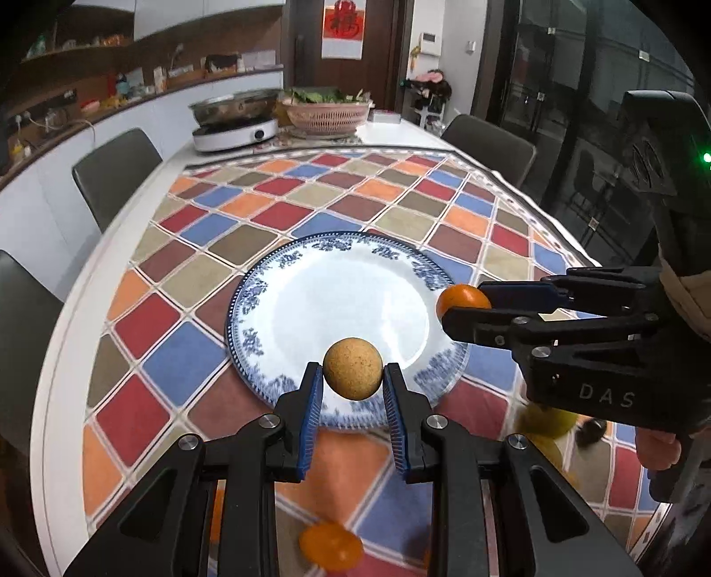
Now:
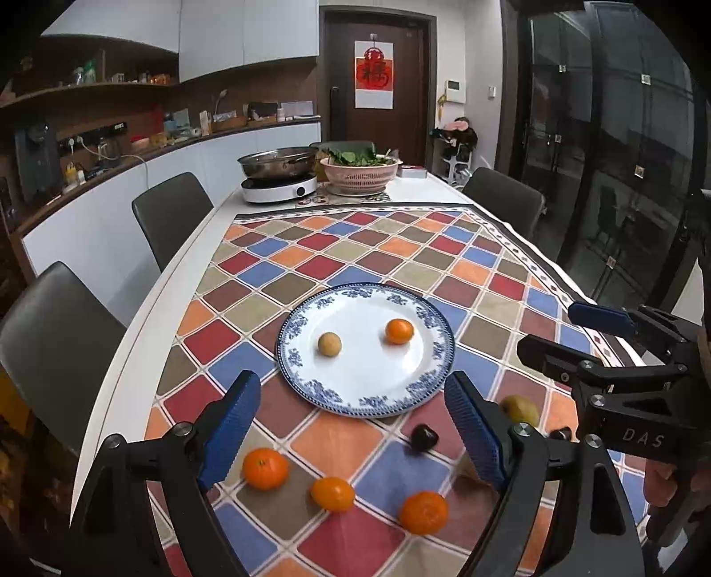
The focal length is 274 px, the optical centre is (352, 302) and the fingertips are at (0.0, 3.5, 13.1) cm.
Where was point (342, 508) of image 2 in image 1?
[348, 567]
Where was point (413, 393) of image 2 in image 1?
[424, 387]
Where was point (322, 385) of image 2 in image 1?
[294, 383]
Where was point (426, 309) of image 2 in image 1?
[425, 264]
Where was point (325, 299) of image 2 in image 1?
[291, 255]
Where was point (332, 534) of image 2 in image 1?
out of view
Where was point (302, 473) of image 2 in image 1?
[282, 516]
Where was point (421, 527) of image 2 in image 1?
out of view
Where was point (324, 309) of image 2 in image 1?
[289, 268]
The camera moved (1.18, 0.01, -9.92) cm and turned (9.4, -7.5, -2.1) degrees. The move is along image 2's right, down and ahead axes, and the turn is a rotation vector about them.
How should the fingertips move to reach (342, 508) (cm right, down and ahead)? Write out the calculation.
Same point in image 1: (348, 567)
Lens distortion: too large to triangulate
Depth ≈ 17.3 cm
Right of the camera ≈ -0.8 cm
Down from the camera ≈ 16.5 cm
Offset = (right, down, depth) − fingertips = (-0.8, 16.5, 17.3) − (0.0, 3.5, 13.1) = (-0.8, 13.0, 4.2) cm
If I closed now, would that point be between the fingertips? no
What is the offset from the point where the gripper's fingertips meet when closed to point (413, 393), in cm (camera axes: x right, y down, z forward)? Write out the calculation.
Same point in image 1: (424, 387)
Lens distortion: small
With the camera's turn undone = (424, 387) rotated by (-9.4, 7.5, 2.1) degrees = (466, 449)
Shift in y = 449 − 393 = 56 px
Pixels from centre = 449 − 302 = 147 px
Depth = (focal length × move down − pixels from centre × move ahead) ÷ shift = (274 × 0.01 − 147 × (-9.92)) ÷ 56 = (2.74 − (-1458.24)) ÷ 56 = 1460.98 ÷ 56 = 26.1 cm
Right of the camera ≈ 6.1 cm
Down from the camera ≈ 9.3 cm
Offset = (right, down, depth) − fingertips = (6.1, 9.3, 26.1) − (0.0, 3.5, 13.1) = (6.1, 5.8, 13.0) cm
If I closed now, would that point be between the fingertips? no
